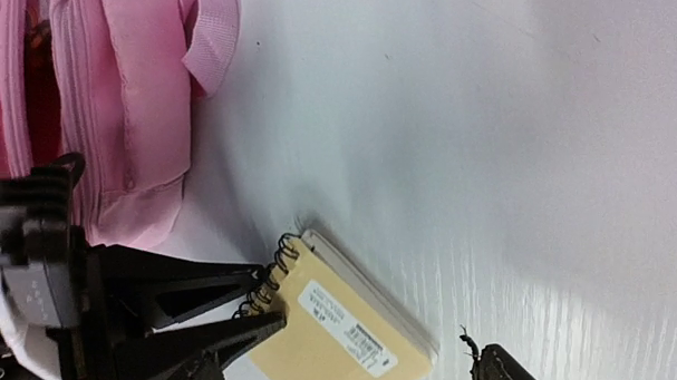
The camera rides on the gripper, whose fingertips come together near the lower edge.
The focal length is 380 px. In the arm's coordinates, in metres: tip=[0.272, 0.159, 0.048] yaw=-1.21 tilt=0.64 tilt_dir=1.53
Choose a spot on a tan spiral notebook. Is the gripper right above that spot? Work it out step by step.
Tan spiral notebook: at (346, 349)
Spot straight below the gripper: (431, 284)
Gap right in the image ≈ -0.035 m
Gap up in the image ≈ -0.040 m
Image right, in the arm's axes = (cos(yaw), sin(yaw)) = (cos(-1.21), sin(-1.21)) = (0.353, -0.936)
Image up, in the arm's axes = (-sin(yaw), cos(yaw)) = (0.936, 0.353)
Move = gap right × image right + gap up × image up = -0.035 × (0.353, -0.936) + (-0.040) × (0.936, 0.353) = (-0.050, 0.019) m
Target = tip + move = (0.272, 0.159) + (-0.050, 0.019) = (0.222, 0.178) m
Distance to move = √((-0.050)² + 0.019²) = 0.053 m
Lined up (within 0.02 m)? 0.053 ≥ 0.02, so no
